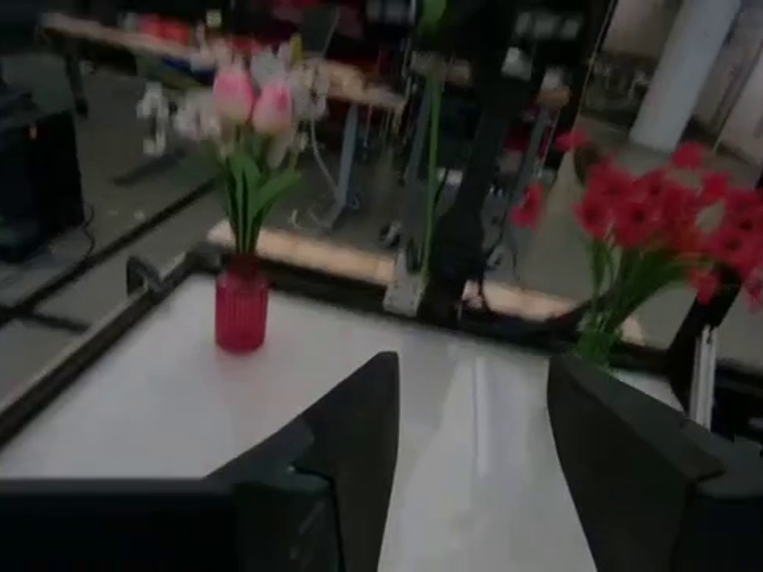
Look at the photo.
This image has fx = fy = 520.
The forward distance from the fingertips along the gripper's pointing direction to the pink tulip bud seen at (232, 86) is 14.5 inches.
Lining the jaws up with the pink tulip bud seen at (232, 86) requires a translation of 7.1 inches left and 2.8 inches up.
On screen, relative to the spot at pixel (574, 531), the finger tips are higher.
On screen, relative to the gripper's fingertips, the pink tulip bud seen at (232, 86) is higher.
